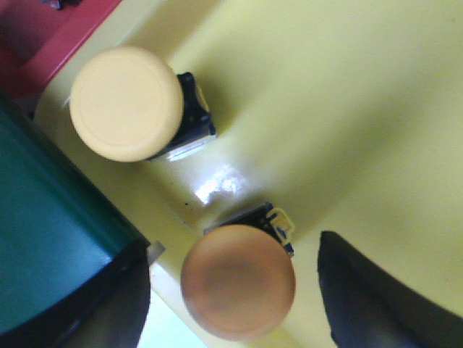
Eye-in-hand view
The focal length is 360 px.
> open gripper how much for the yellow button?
0.038 m
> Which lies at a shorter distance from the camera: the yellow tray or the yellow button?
The yellow button
